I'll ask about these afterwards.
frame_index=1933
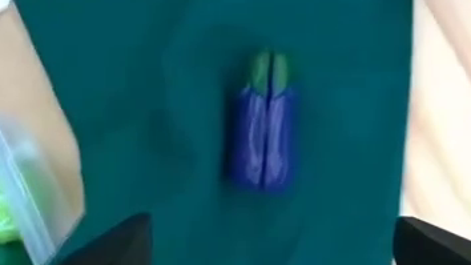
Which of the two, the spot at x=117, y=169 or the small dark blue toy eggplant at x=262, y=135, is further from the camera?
the spot at x=117, y=169
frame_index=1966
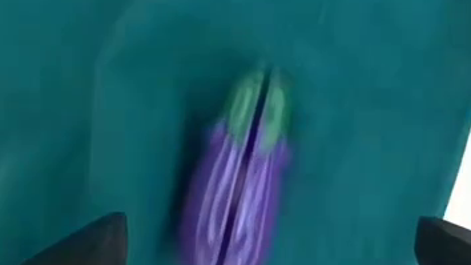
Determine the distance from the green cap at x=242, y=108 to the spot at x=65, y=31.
roughly 79 mm
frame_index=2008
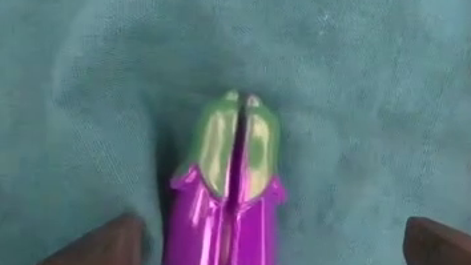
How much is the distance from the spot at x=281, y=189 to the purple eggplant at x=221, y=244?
roughly 21 mm
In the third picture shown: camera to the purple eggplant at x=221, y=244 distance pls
roughly 104 mm
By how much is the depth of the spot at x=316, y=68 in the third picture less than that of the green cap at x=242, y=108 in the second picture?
24 mm
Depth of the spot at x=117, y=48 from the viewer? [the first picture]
roughly 256 mm
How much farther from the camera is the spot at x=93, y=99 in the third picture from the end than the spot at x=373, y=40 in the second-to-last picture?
103 mm
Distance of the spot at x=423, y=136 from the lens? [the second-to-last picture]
roughly 155 mm
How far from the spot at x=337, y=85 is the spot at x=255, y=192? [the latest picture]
roughly 38 mm
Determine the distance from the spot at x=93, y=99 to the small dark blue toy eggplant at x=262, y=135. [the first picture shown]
roughly 107 mm
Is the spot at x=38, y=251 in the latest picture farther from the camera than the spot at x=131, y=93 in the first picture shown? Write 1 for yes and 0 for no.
0
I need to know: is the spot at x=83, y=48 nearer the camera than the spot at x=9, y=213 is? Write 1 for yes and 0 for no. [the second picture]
0
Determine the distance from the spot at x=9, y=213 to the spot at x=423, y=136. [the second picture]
roughly 145 mm
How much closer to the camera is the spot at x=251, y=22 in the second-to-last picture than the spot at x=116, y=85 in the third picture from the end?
106 mm
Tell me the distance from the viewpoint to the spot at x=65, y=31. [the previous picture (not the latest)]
roughly 169 mm
